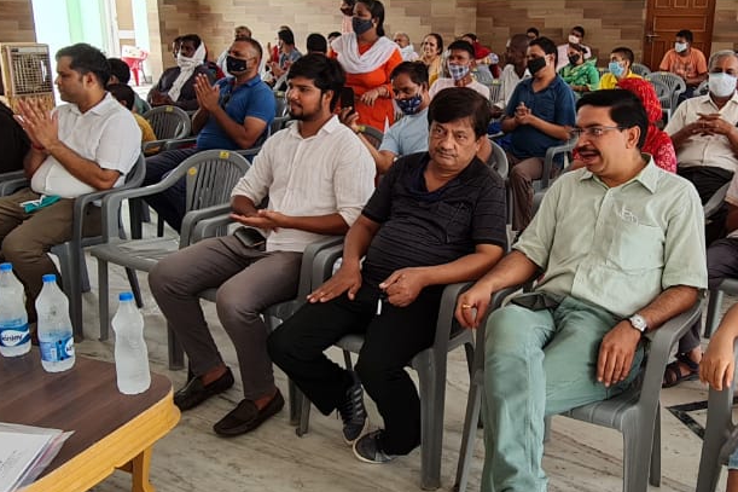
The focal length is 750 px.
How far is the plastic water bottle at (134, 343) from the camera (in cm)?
199.6
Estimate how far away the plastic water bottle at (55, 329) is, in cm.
209.2
